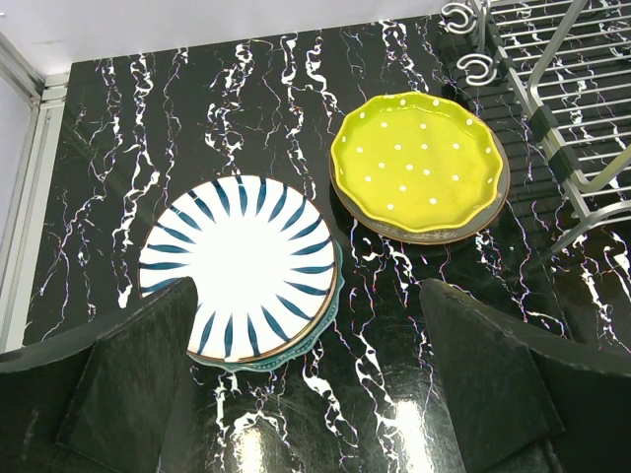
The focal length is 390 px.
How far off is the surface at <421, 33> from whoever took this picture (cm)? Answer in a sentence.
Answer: Relative to the camera, the surface at <421, 33> sits at a depth of 59.6 cm.
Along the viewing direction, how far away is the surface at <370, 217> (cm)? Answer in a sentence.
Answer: Looking through the camera, the surface at <370, 217> is about 41.2 cm away.
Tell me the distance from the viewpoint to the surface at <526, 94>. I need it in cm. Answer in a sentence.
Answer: The image puts the surface at <526, 94> at a depth of 44.2 cm.
